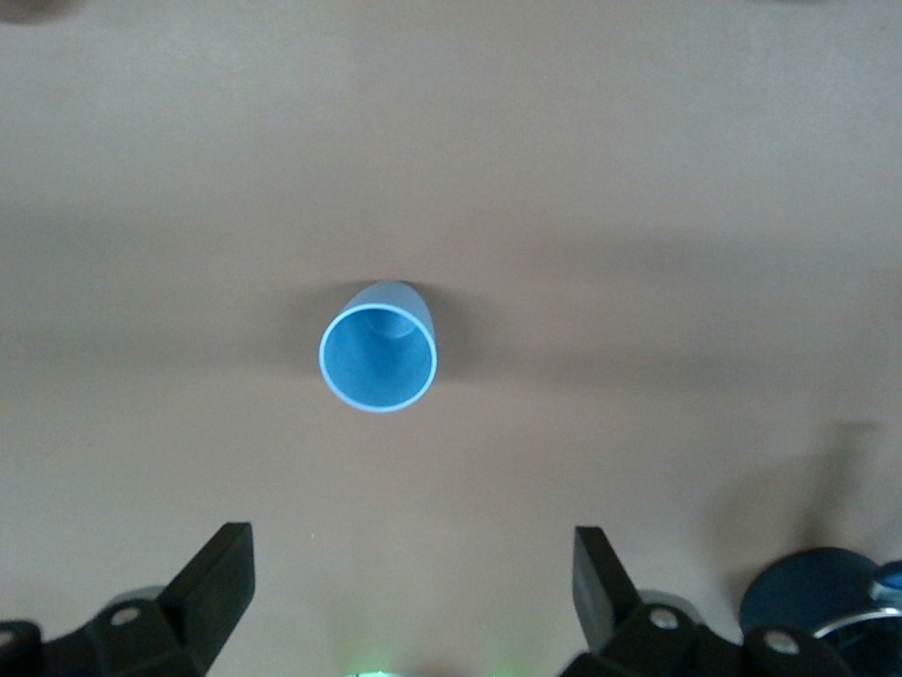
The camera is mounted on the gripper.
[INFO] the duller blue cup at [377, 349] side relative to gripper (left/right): Left
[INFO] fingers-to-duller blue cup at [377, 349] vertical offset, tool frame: 0.8 in up
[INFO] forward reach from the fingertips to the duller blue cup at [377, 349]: 11.3 in
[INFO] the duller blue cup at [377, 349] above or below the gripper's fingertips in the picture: Above
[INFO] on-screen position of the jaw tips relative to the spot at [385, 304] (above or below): Below
